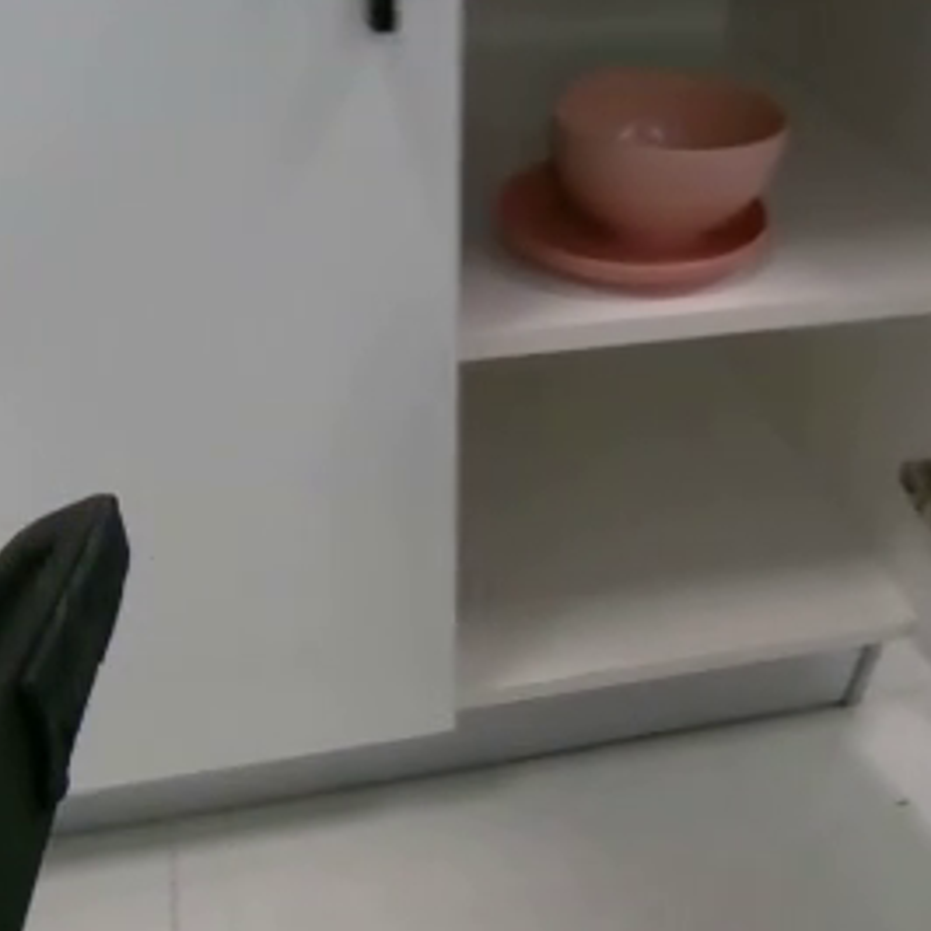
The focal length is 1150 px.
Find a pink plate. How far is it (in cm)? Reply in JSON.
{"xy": [554, 236], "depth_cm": 66.8}
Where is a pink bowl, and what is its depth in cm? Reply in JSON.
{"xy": [649, 152], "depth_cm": 62.8}
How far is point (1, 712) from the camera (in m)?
0.10
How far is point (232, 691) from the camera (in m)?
0.71
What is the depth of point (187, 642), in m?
0.68
